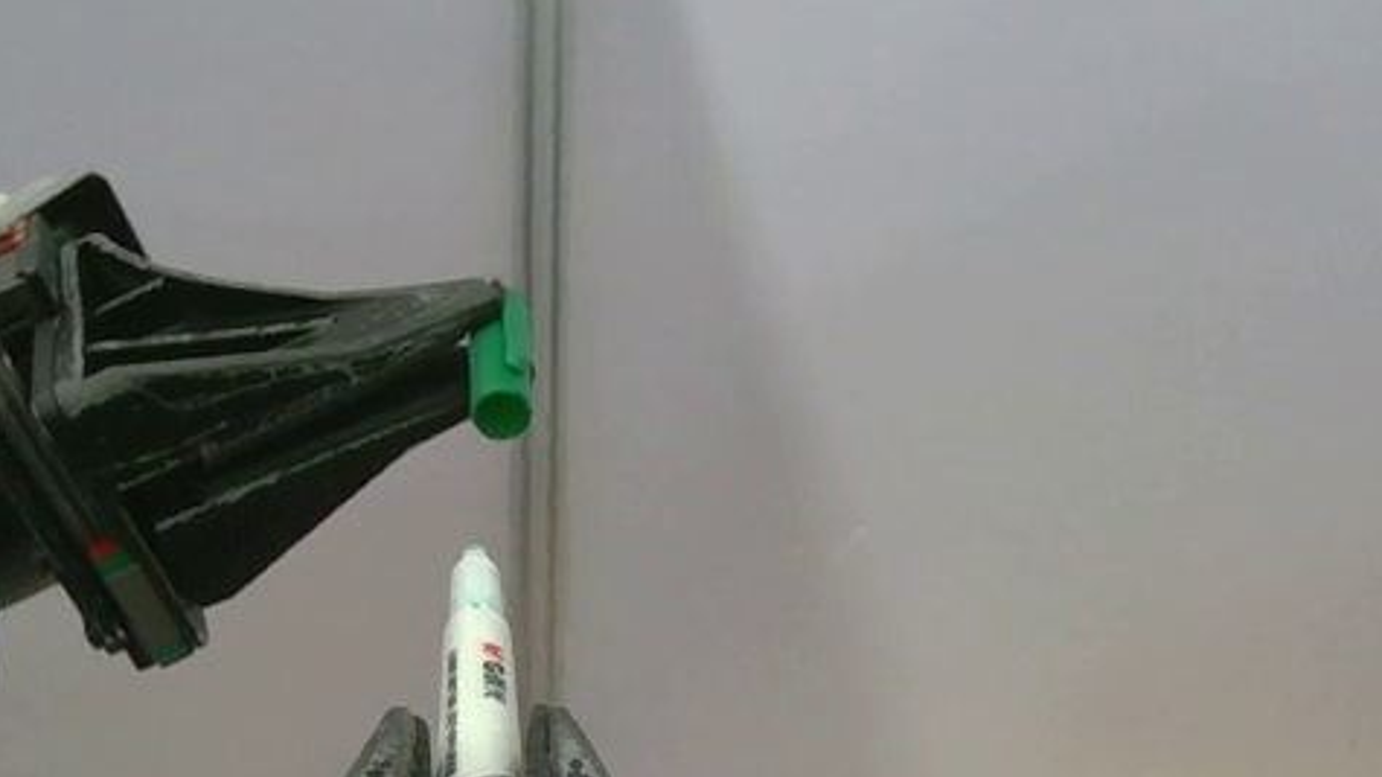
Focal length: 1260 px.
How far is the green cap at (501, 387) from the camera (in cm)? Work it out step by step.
True size: about 2.4 cm
Opposite edges: (501, 312), (501, 437)
Apparent size = 437 - 312 = 125 px
Distance from the camera = focal length * true size / apparent size = 1260 * 2.4 / 125 = 24.2 cm
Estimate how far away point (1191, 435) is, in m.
0.684
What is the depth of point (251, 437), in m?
0.237
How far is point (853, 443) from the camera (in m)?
0.818
